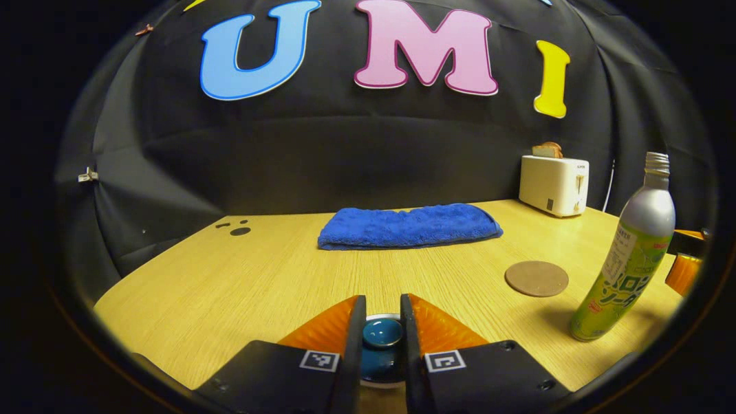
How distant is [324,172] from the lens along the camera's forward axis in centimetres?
55.4

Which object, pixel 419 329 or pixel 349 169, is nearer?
pixel 419 329

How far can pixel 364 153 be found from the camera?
0.53 meters

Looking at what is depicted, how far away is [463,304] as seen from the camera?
0.718 feet

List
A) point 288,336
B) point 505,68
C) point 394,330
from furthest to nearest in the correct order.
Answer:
point 505,68 > point 394,330 > point 288,336

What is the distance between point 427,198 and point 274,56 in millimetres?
591

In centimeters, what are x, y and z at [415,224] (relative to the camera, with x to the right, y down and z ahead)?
(9.7, 4.1, 44.6)

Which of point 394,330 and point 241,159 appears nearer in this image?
point 394,330

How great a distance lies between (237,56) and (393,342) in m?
0.67

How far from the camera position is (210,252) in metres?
0.38

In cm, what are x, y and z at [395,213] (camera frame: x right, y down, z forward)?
(6.5, 1.8, 53.6)

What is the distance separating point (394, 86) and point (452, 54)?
0.19 m

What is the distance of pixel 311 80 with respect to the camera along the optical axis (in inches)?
17.12

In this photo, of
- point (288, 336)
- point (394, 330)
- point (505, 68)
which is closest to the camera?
point (288, 336)

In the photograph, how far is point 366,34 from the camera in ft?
1.26

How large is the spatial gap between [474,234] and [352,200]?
332mm

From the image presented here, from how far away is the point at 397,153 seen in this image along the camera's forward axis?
1.762ft

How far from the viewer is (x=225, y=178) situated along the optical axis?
0.54 metres

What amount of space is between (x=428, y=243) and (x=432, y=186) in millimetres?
248

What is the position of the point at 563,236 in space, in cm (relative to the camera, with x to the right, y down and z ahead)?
(41.2, 7.8, 33.4)

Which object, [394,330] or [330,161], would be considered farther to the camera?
[330,161]

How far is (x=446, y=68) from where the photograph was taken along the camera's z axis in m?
0.43

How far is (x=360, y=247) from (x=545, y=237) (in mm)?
380
